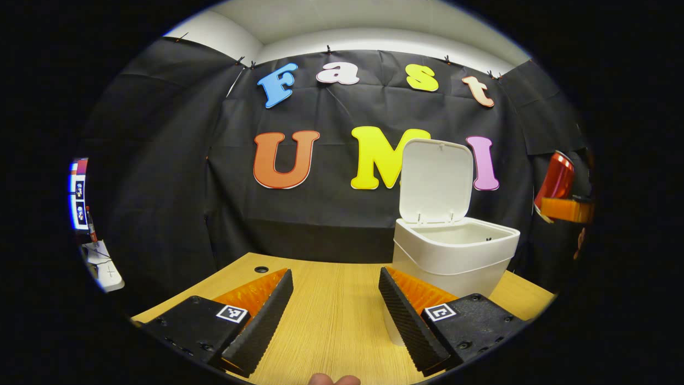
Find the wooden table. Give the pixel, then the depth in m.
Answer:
[329,304], 0.365 m

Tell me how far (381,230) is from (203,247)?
0.760 meters

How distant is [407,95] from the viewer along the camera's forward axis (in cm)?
66.5

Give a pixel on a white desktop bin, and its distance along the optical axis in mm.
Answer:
[456,252], 160 mm

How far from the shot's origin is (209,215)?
1.983 ft

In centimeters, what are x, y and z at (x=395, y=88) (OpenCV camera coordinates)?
(25.7, -56.6, 67.1)

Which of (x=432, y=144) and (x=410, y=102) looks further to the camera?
(x=410, y=102)

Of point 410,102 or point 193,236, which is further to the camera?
point 410,102

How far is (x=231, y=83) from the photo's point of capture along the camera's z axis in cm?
64.1

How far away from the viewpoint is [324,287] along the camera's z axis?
45.3 cm

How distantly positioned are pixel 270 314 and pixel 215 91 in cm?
100.0

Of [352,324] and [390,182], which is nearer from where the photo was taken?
[352,324]

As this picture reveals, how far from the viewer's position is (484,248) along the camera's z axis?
15.2cm

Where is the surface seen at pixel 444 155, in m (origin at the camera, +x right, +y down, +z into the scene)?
(0.217, -0.091, 0.319)

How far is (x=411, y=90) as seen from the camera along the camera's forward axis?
2.178 ft

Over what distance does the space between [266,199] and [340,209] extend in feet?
0.983

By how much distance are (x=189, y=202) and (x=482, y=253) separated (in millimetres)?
862

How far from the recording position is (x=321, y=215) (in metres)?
0.653

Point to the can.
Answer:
[555,178]

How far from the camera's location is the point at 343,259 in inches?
25.39
